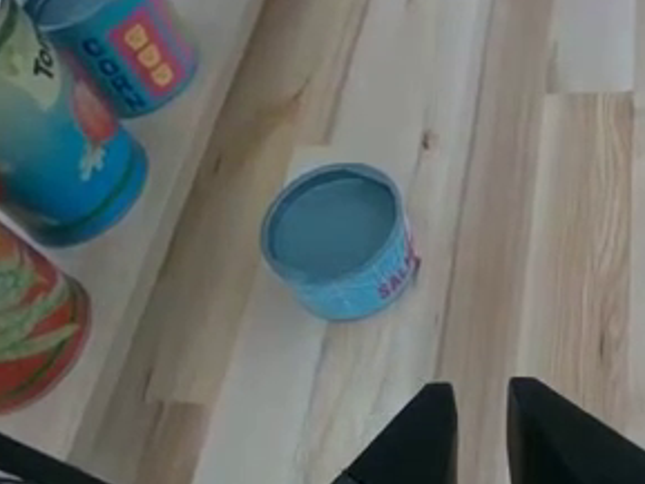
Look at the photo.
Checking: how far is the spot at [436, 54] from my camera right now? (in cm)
41.0 cm or so.
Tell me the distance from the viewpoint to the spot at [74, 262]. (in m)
About 0.340 m.
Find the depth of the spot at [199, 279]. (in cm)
Roughly 37.4 cm.
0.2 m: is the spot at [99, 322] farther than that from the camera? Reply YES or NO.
YES
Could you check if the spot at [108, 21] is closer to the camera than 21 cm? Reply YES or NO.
NO
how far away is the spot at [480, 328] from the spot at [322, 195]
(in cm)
roughly 9.6 cm
